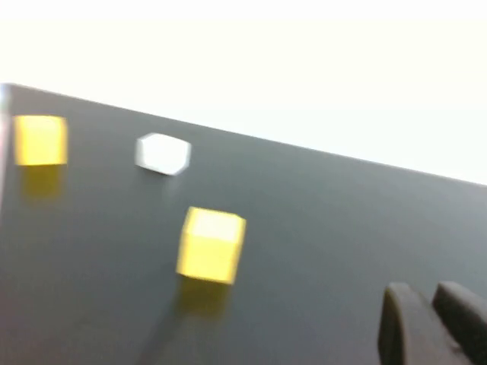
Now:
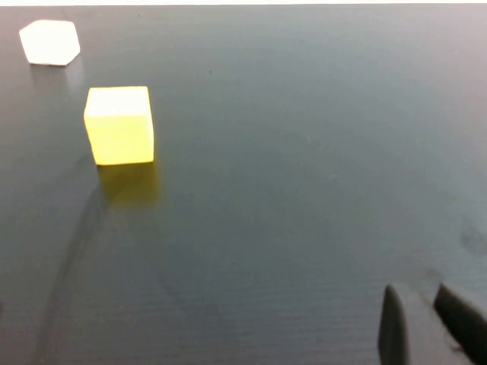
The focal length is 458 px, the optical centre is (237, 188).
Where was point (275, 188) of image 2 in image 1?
[335, 340]
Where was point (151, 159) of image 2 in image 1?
[225, 279]
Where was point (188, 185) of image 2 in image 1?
[255, 315]
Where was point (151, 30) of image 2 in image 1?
[243, 158]
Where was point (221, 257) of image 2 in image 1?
out of view
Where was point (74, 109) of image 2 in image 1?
[168, 215]
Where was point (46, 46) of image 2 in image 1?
[156, 155]
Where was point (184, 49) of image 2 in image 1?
[268, 182]
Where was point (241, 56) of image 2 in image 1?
[318, 201]
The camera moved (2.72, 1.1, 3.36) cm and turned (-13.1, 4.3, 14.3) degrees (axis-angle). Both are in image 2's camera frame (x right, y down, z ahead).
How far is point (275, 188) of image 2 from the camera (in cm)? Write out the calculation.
Match in image 1: (335, 340)
Lens distortion: small
Without the rotation = (335, 340) rotated by (13.1, -4.3, -14.3) degrees = (316, 207)
Parallax in x = 316 − 275 = 41 px
Pixels from centre = 316 − 237 = 79 px
Depth = (focal length × move right − pixels from centre × move ahead) / parallax = (458 × 2.72 − 79 × 3.36) / 41 = (1245.76 − 265.44) / 41 = 980.32 / 41 = 23.9 cm
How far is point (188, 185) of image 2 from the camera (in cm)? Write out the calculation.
Match in image 1: (255, 315)
Lens distortion: small
Without the rotation = (255, 315) rotated by (13.1, -4.3, -14.3) degrees = (238, 204)
Parallax in x = 238 − 188 = 50 px
Pixels from centre = 238 − 237 = 1 px
Depth = (focal length × move right − pixels from centre × move ahead) / parallax = (458 × 2.72 − 1 × 3.36) / 50 = (1245.76 − 3.36) / 50 = 1242.4 / 50 = 24.8 cm
